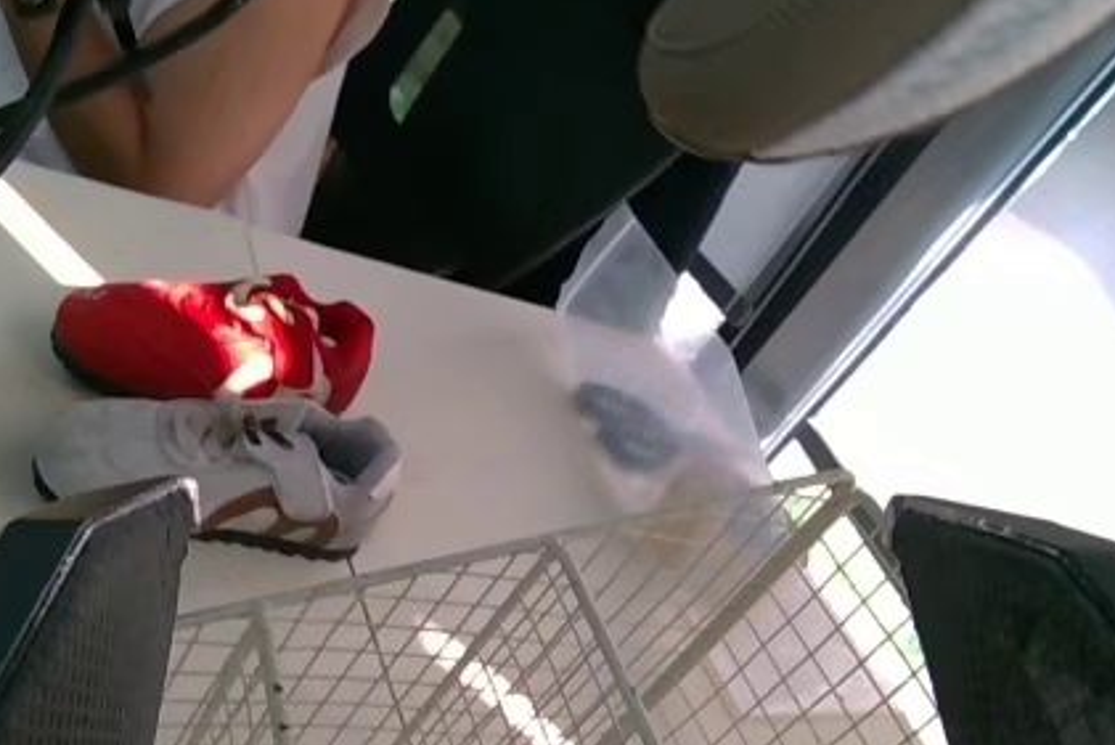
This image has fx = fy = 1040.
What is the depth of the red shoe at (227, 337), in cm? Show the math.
True size ≈ 17.0 cm
Opposite edges: (54, 325), (371, 348)
Size in the image = √((371 - 54)² + (348 - 325)²) = 318 px
Distance = focal length · true size / size in the image = 1040 · 17.0 / 318 = 55.6 cm
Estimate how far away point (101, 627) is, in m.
0.078
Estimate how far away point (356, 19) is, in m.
0.850
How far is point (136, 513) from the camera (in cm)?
8.8
